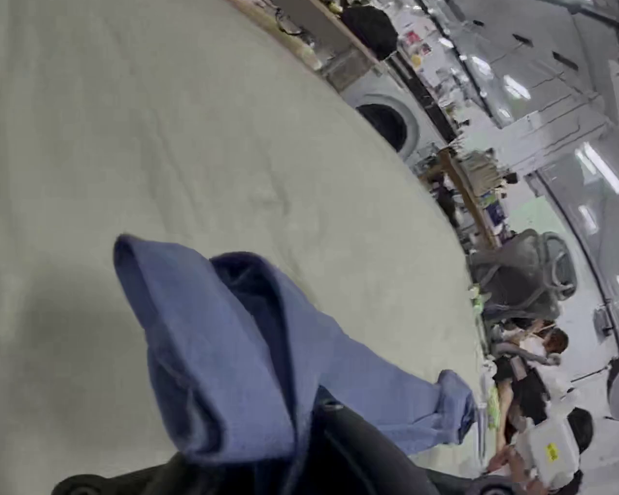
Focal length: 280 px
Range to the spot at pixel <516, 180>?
approx. 3.612 m
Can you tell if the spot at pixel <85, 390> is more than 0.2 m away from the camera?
no
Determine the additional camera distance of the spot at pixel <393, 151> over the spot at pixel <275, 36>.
approx. 0.331 m
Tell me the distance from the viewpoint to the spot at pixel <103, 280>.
approx. 0.152 m
